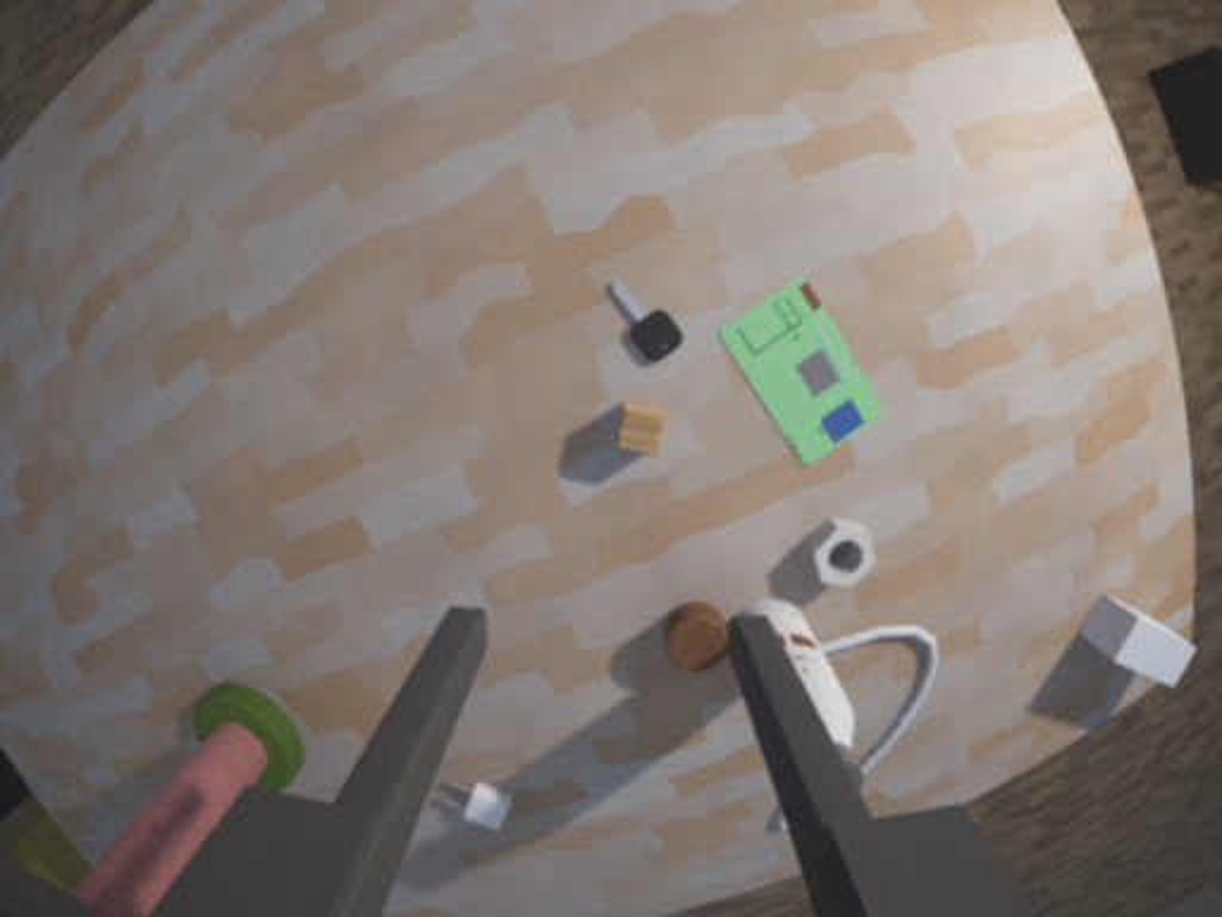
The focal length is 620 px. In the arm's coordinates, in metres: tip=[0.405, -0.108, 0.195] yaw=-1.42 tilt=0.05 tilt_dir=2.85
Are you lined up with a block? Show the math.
Block: at (640, 428)
Spot straight below the gripper: (620, 445)
Offset right in the image ≈ 0.010 m
Offset up in the image ≈ 0.013 m
Image right, in the arm's axes = (cos(yaw), sin(yaw)) = (cos(-1.42), sin(-1.42)) = (0.150, -0.989)
Image up, in the arm's axes = (-sin(yaw), cos(yaw)) = (0.989, 0.150)
Move = offset right · image right + offset up · image up = 0.010 · (0.150, -0.989) + 0.013 · (0.989, 0.150) = (0.014, -0.008) m
Goal = tip + move = (0.405, -0.108) + (0.014, -0.008) = (0.419, -0.116) m
Length of the move = √(0.014² + (-0.008)²) = 0.016 m
Lined up (within 0.02 m)? 0.016 < 0.02, so yes
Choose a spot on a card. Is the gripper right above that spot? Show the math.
Card: at (803, 371)
Spot straight below the gripper: (620, 445)
Offset right in the image ≈ 0.093 m
Offset up in the image ≈ 0.042 m
Image right, in the arm's axes = (cos(yaw), sin(yaw)) = (cos(-1.42), sin(-1.42)) = (0.150, -0.989)
Image up, in the arm's axes = (-sin(yaw), cos(yaw)) = (0.989, 0.150)
Move = offset right · image right + offset up · image up = 0.093 · (0.150, -0.989) + 0.042 · (0.989, 0.150) = (0.055, -0.086) m
Goal = tip + move = (0.405, -0.108) + (0.055, -0.086) = (0.460, -0.194) m
Length of the move = √(0.055² + (-0.086)²) = 0.102 m
Lined up (within 0.02 m)? 0.102 ≥ 0.02, so no
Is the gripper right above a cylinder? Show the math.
Cylinder: at (695, 636)
Spot straight below the gripper: (620, 445)
Offset right in the image ≈ 0.043 m
Offset up in the image ≈ -0.099 m
Image right, in the arm's axes = (cos(yaw), sin(yaw)) = (cos(-1.42), sin(-1.42)) = (0.150, -0.989)
Image up, in the arm's axes = (-sin(yaw), cos(yaw)) = (0.989, 0.150)
Move = offset right · image right + offset up · image up = 0.043 · (0.150, -0.989) + (-0.099) · (0.989, 0.150) = (-0.091, -0.057) m
Goal = tip + move = (0.405, -0.108) + (-0.091, -0.057) = (0.314, -0.165) m
Length of the move = √((-0.091)² + (-0.057)²) = 0.107 m
Lined up (within 0.02 m)? 0.107 ≥ 0.02, so no
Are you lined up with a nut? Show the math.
Nut: at (855, 557)
Spot straight below the gripper: (620, 445)
Offset right in the image ≈ 0.132 m
Offset up in the image ≈ -0.057 m
Image right, in the arm's axes = (cos(yaw), sin(yaw)) = (cos(-1.42), sin(-1.42)) = (0.150, -0.989)
Image up, in the arm's axes = (-sin(yaw), cos(yaw)) = (0.989, 0.150)
Move = offset right · image right + offset up · image up = 0.132 · (0.150, -0.989) + (-0.057) · (0.989, 0.150) = (-0.037, -0.139) m
Goal = tip + move = (0.405, -0.108) + (-0.037, -0.139) = (0.368, -0.247) m
Length of the move = √((-0.037)² + (-0.139)²) = 0.144 m
Lined up (within 0.02 m)? 0.144 ≥ 0.02, so no
